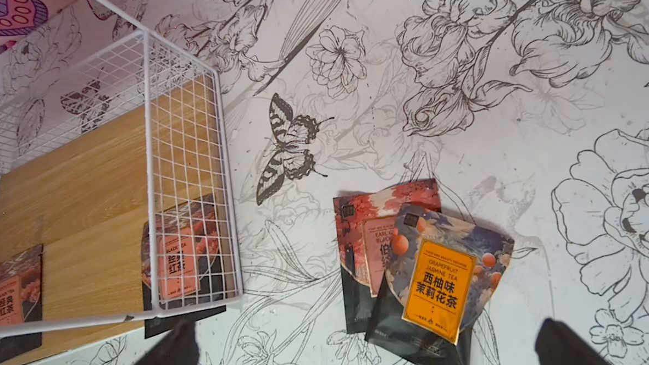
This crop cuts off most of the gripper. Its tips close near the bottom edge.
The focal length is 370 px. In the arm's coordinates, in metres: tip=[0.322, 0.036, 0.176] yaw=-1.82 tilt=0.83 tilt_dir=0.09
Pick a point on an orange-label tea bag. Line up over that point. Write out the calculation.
Orange-label tea bag: pixel (444, 266)
Going straight down, the gripper lands at: (453, 297)
Offset right in the image: about -0.005 m
Offset up in the image: about 0.017 m
Image right, in the arm's axes = (cos(yaw), sin(yaw)) = (cos(-1.82), sin(-1.82)) = (-0.247, -0.969)
Image up, in the arm's axes = (-sin(yaw), cos(yaw)) = (0.969, -0.247)
Move = offset right * image right + offset up * image up = -0.005 * (-0.247, -0.969) + 0.017 * (0.969, -0.247) = (0.018, 0.001) m
Target = tip + move = (0.322, 0.036) + (0.018, 0.001) = (0.340, 0.037) m
Distance to move = sqrt(0.018^2 + 0.001^2) = 0.018 m
Lined up before the move (within 0.02 m)? 0.018 < 0.02, so yes
